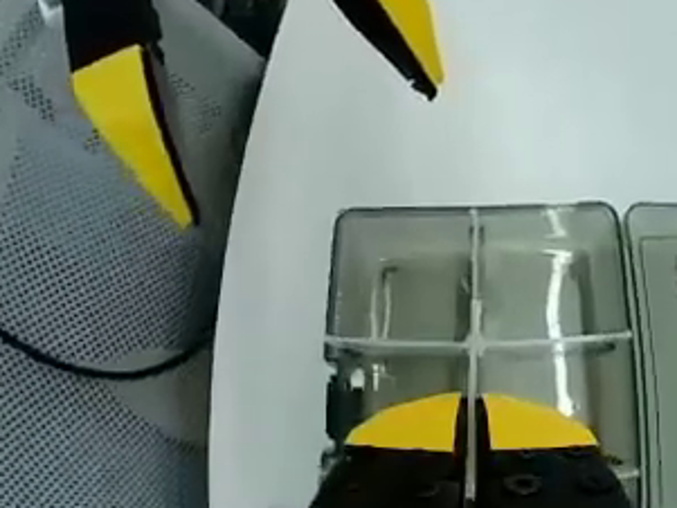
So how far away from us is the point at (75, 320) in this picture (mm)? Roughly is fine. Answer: 232 mm.
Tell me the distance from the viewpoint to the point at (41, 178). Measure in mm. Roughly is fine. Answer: 224 mm.
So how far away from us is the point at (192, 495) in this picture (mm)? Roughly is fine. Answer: 255 mm.
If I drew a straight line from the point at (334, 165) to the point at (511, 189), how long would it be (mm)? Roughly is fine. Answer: 98 mm.
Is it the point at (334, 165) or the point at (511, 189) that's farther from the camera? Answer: The point at (334, 165).
